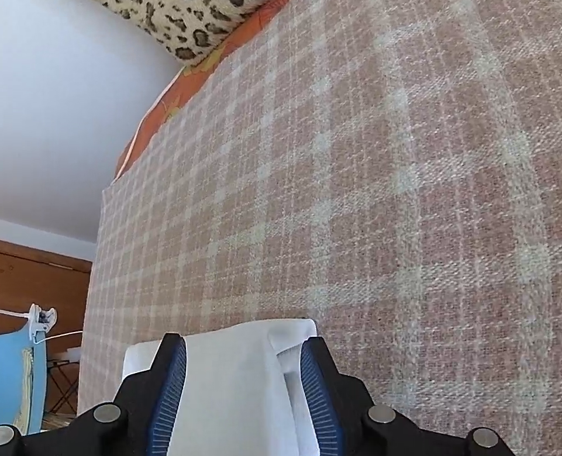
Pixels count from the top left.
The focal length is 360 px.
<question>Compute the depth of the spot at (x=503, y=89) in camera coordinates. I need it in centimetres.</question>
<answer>10.7</answer>
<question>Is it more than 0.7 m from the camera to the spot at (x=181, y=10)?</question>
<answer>No.</answer>
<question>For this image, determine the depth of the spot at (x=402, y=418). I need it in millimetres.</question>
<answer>76</answer>
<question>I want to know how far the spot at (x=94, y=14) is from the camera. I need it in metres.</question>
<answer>0.393</answer>
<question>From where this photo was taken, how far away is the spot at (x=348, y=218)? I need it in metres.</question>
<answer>0.155</answer>
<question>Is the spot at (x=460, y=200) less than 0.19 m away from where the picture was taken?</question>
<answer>Yes.</answer>
